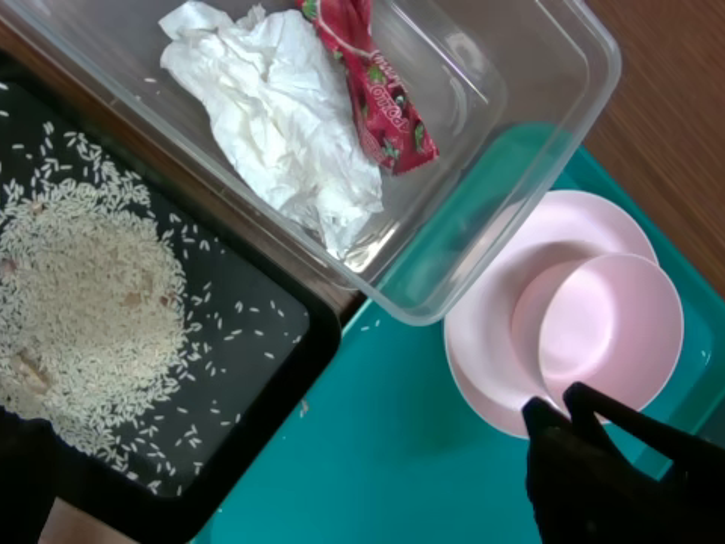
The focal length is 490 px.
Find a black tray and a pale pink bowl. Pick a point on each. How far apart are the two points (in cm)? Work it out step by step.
Black tray: at (256, 393), depth: about 34.2 cm
Pale pink bowl: at (598, 315), depth: about 38.5 cm
Gap in the image plane: about 27.2 cm
Depth gap = 38.5 - 34.2 = 4.3 cm
Distance = sqrt(gap in the image plane^2 + depth gap^2) = sqrt(27.2^2 + 4.3^2) = 27.5 cm
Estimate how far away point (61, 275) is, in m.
0.30
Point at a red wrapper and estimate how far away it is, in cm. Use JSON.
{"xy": [401, 148], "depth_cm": 28.8}
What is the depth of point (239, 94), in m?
0.28
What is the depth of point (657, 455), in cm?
40.8
